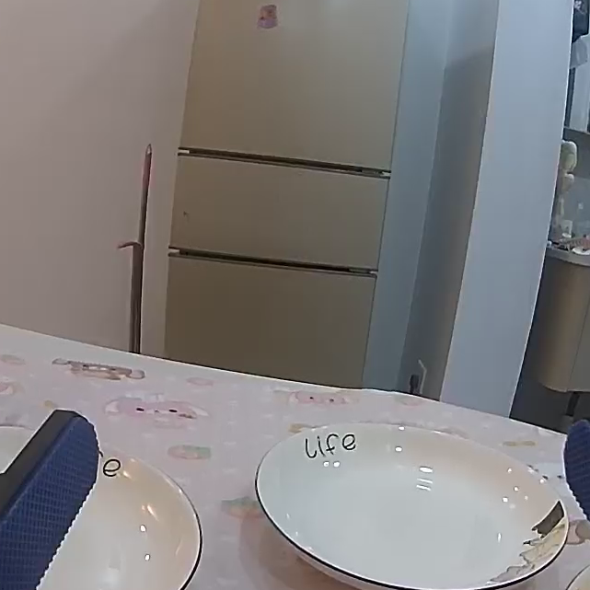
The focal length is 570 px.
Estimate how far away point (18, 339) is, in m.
0.568
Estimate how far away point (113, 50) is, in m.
1.731
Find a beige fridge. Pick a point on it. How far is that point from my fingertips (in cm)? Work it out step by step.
Where the fingertips would meet: at (336, 406), depth ≈ 12.9 cm
Beige fridge: at (304, 6), depth ≈ 130.3 cm
Forward = object depth − fingertip depth = 130.3 − 12.9 = 117.4 cm
Right of the fingertips ≈ -6.8 cm
Down from the fingertips ≈ -63.6 cm
Straight-line distance = √(forward² + right² + down²) = √(117.4² + (-6.8)² + (-63.6)²) = 133.7 cm
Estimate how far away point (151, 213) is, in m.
1.663
